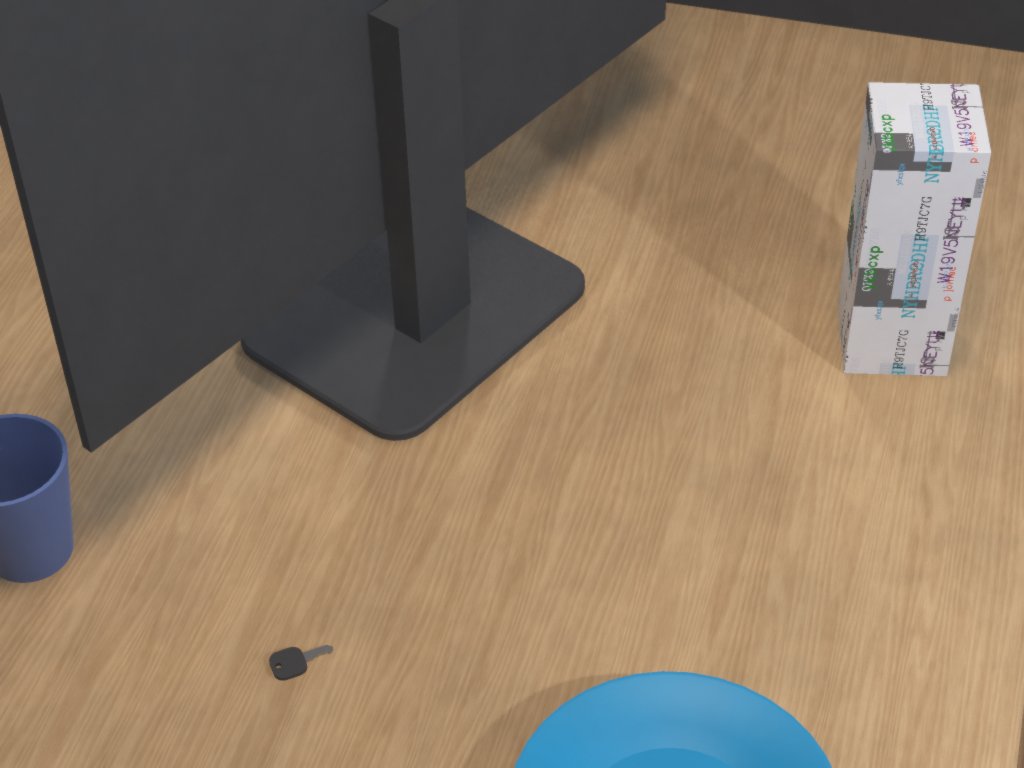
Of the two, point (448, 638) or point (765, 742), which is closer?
point (765, 742)

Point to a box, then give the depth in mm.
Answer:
(911,226), 1271 mm

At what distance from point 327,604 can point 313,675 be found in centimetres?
5.6

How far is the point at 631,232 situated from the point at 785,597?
14.42 inches

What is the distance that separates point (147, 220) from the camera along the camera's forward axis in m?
1.132

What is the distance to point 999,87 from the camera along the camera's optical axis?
5.261 feet

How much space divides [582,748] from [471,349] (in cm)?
34.8

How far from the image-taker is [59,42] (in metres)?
1.013

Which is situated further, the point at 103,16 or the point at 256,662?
the point at 256,662

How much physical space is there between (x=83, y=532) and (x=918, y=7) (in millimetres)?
832

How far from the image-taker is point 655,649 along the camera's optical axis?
120.2 centimetres

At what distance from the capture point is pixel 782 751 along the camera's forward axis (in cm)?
112.9

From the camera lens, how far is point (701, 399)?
4.444 ft

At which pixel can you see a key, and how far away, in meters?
(294,661), 1.197 meters

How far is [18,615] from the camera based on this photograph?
123.0 cm

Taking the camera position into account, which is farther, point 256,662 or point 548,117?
point 548,117

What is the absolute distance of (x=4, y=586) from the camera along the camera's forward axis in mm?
1247

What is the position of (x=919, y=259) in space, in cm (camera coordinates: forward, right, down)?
(129.0, 27.2, -8.3)

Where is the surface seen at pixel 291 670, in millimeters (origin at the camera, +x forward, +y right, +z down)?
(1192, -136, 176)
